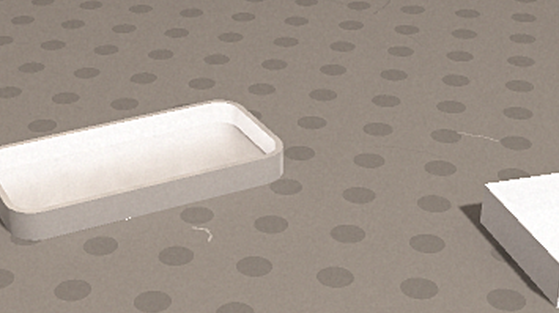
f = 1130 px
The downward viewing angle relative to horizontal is 29°.
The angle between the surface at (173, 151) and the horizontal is 0°.
